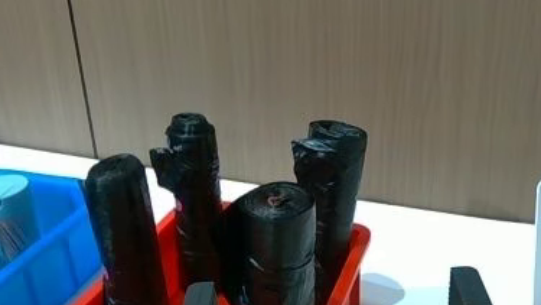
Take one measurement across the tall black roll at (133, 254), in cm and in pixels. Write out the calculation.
Physical size ≈ 3.6 cm
Opposite edges: (102, 259), (158, 251)
Size in pixels = √((158 - 102)² + (259 - 251)²) = 57 px
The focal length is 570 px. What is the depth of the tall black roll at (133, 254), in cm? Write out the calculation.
Depth = focal length × physical size / size in pixels = 570 × 3.6 / 57 = 36.0 cm
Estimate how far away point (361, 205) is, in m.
0.657
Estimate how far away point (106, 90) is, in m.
0.725
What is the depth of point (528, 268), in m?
0.545
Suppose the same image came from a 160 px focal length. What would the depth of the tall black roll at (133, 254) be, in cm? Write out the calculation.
Depth = focal length × physical size / size in pixels = 160 × 3.6 / 57 = 10.1 cm
